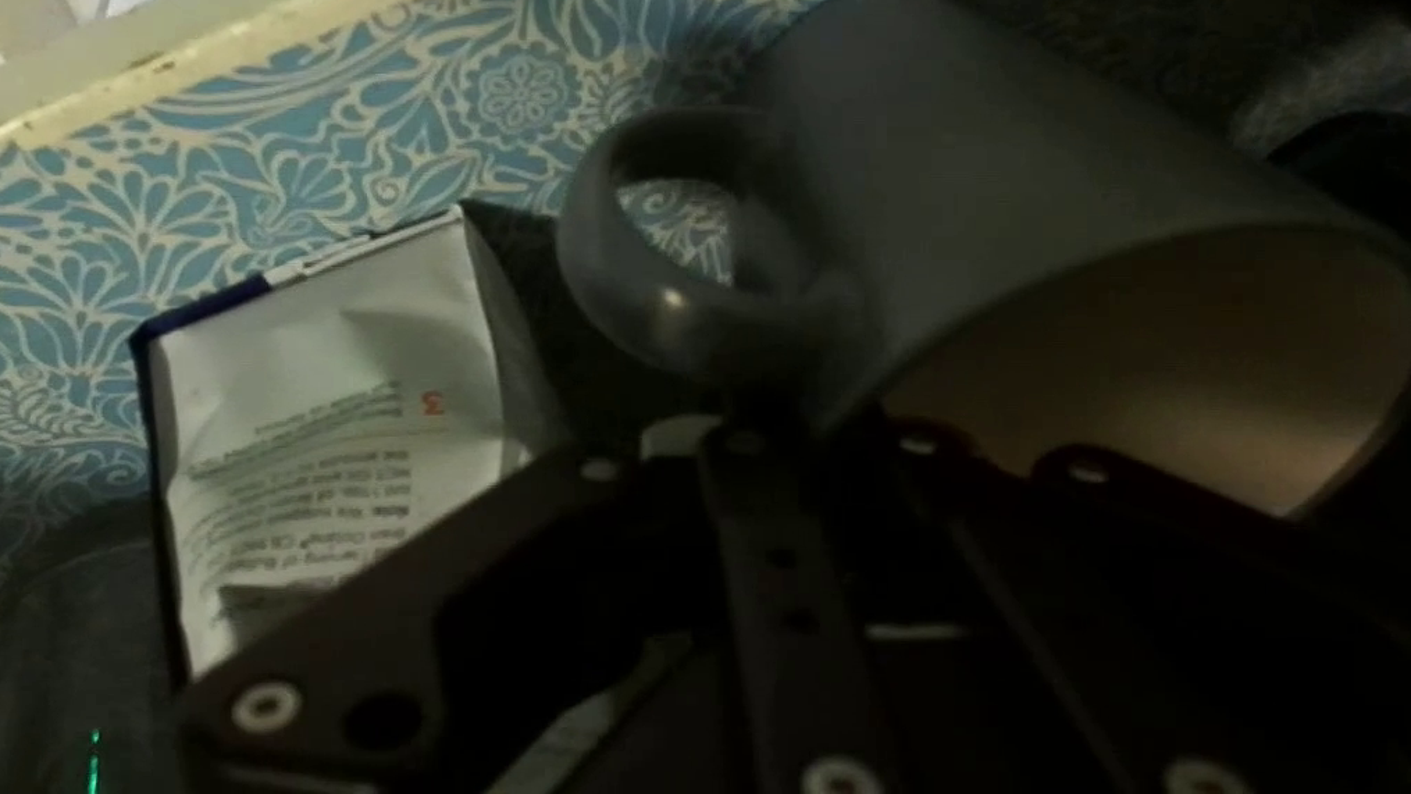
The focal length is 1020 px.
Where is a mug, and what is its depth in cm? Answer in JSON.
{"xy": [1029, 270], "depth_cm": 11.9}
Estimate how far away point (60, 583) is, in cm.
23.2
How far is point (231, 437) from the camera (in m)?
0.18
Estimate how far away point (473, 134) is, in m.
0.20
